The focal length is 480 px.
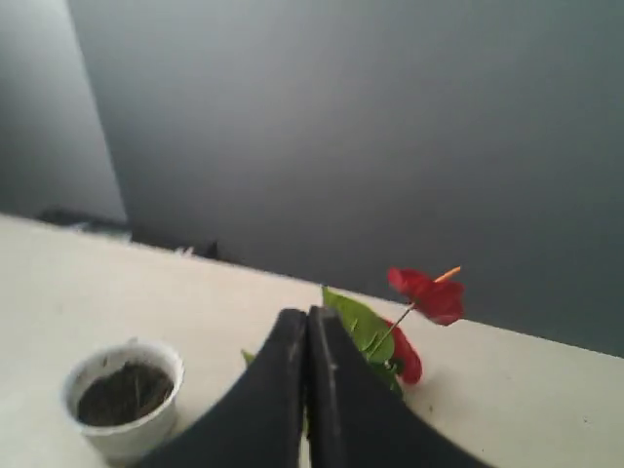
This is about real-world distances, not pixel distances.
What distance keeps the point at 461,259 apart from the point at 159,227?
2.425 ft

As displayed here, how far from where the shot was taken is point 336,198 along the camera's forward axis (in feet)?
3.295

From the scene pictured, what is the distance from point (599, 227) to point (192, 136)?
2.669 feet

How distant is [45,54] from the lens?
1142 millimetres

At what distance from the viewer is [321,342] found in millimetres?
96

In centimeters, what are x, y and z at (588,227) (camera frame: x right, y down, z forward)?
(49.3, 2.4, 86.1)

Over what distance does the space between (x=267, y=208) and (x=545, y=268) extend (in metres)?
0.579

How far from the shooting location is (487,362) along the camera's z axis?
629 mm

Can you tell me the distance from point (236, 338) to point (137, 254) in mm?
312

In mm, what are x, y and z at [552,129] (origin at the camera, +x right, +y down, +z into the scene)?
(400, -141, 802)

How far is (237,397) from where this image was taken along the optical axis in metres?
0.077

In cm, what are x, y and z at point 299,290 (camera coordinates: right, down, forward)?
(-1.8, 12.2, 77.2)

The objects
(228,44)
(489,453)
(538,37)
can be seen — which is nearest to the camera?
(489,453)

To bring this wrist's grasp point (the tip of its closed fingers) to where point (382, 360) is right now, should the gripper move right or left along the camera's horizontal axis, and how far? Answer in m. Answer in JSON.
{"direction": "right", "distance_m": 0.081}

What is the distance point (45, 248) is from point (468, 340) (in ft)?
2.502

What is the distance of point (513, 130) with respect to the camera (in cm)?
82.3

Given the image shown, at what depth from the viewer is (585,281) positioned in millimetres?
913

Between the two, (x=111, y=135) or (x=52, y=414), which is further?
(x=111, y=135)

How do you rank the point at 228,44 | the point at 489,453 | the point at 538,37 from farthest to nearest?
the point at 228,44
the point at 538,37
the point at 489,453

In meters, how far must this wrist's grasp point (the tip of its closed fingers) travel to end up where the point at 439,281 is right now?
0.378

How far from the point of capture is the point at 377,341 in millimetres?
545

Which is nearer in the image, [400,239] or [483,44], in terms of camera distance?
[483,44]

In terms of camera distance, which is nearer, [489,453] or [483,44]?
[489,453]

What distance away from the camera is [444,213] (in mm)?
940

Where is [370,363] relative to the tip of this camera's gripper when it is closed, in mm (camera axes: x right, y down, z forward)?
(68, 136, 423)

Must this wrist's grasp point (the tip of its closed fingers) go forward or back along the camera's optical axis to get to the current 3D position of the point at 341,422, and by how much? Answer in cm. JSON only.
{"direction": "back", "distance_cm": 5.0}

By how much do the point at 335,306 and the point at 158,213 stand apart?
2.528 ft
